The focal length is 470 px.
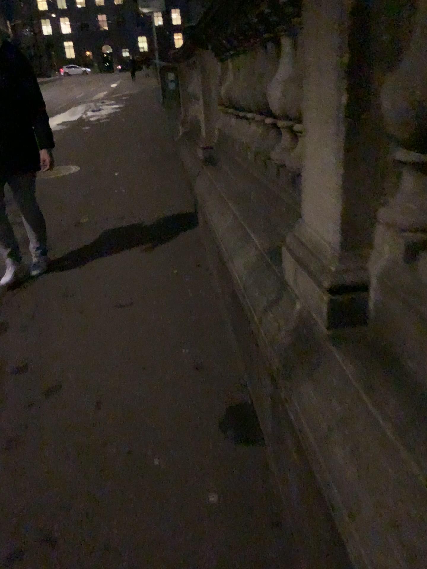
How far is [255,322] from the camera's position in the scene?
165 cm

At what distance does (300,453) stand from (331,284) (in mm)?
427

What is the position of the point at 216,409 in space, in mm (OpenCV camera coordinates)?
(13, 539, 1943)

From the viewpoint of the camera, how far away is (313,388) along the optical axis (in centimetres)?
113

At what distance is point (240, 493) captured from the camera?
156 centimetres

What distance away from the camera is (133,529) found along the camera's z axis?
4.88 ft

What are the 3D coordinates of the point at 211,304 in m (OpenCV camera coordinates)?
(-0.01, 0.15, 2.74)

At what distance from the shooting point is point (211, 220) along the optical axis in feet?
9.15

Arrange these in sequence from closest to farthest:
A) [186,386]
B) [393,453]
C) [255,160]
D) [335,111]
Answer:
[393,453]
[335,111]
[186,386]
[255,160]

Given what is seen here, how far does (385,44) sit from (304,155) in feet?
1.83

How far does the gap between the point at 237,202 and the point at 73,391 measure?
1.33 meters

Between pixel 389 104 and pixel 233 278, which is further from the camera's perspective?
pixel 233 278

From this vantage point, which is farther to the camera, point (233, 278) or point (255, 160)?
point (255, 160)

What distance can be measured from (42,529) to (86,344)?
1.10 m

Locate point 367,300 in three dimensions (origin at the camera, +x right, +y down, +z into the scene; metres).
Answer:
(0.37, 0.05, 1.14)

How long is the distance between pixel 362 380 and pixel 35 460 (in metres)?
1.35

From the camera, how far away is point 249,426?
72.6 inches

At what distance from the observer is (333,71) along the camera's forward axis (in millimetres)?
1079

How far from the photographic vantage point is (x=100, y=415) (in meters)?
1.98

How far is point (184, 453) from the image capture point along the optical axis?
1.75m

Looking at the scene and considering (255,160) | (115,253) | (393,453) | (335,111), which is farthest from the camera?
(115,253)

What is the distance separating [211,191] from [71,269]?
1.18 metres
